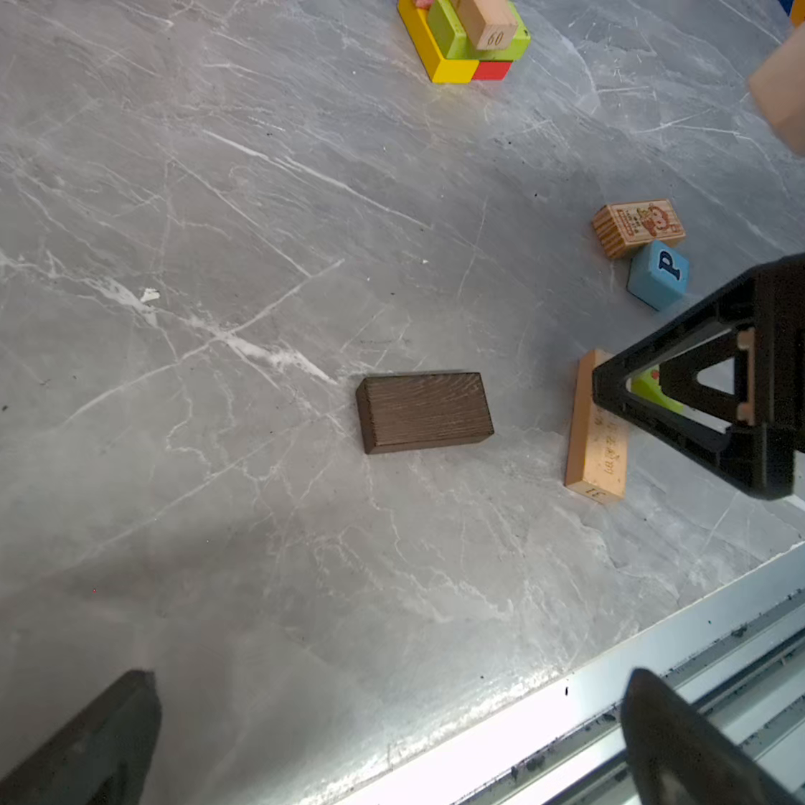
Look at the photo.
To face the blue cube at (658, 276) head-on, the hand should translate 16.7 cm to the right and 2.9 cm up.
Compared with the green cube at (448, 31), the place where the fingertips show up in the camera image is lower.
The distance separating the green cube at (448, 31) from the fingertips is 33.4 cm.
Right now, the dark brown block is 13.5 cm from the gripper tips.
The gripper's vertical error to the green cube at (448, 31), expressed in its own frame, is 15.3 cm up.
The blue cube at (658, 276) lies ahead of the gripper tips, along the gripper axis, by 23.7 cm.
